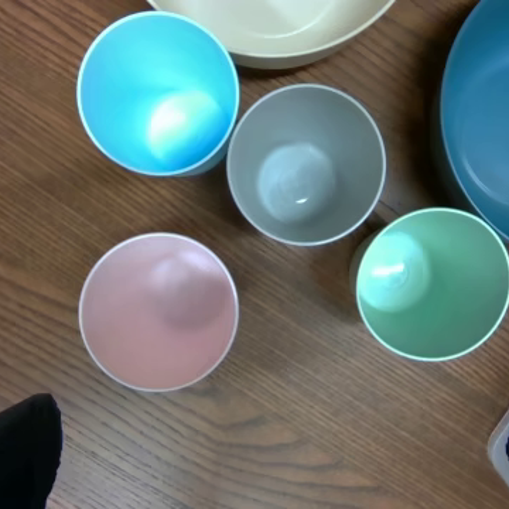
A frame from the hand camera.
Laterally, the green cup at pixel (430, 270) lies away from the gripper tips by 3.7 in right.
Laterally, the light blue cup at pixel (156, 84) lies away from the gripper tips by 3.2 in left.
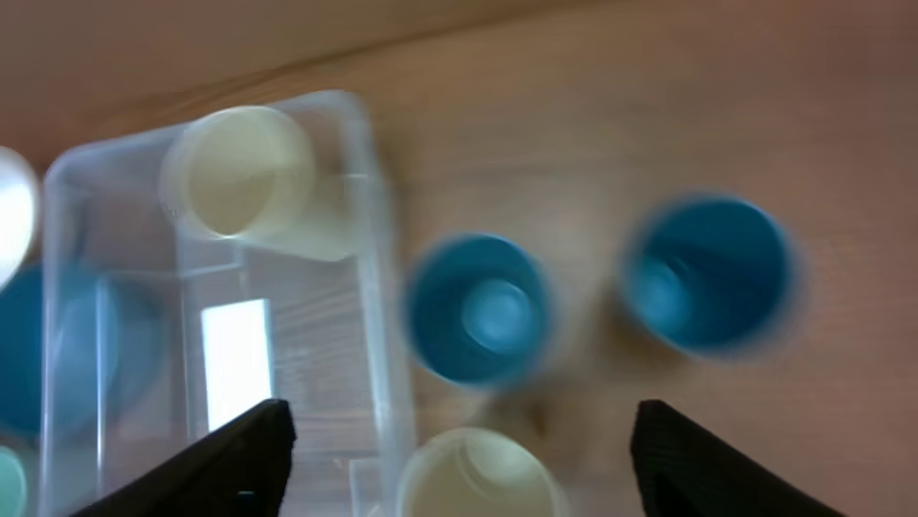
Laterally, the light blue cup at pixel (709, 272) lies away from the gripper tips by 7.5 in right.
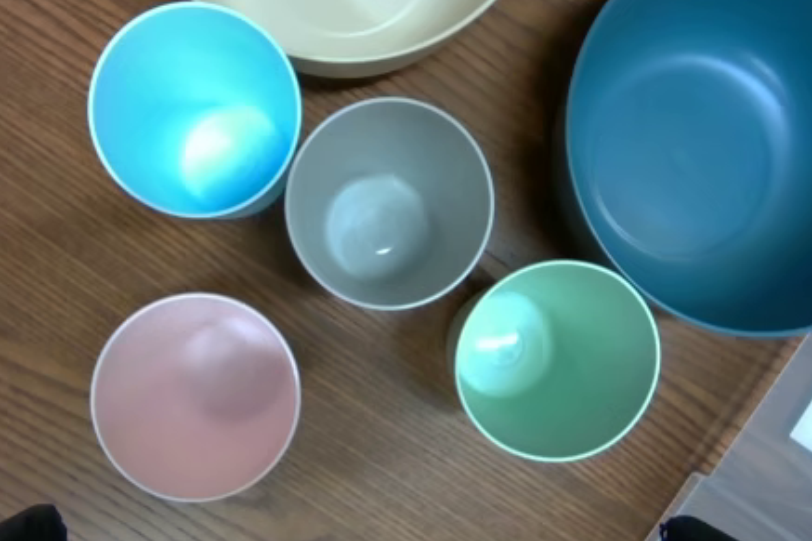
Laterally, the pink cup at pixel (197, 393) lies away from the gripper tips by 3.3 in left.
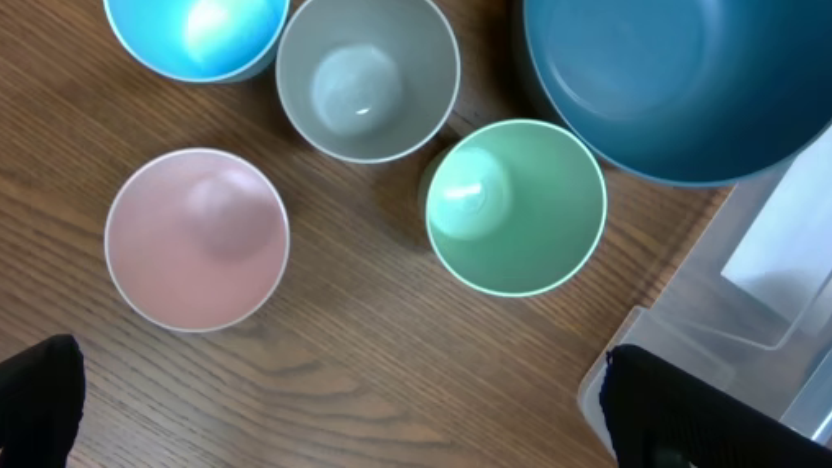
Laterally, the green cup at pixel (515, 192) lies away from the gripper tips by 3.7 in right.
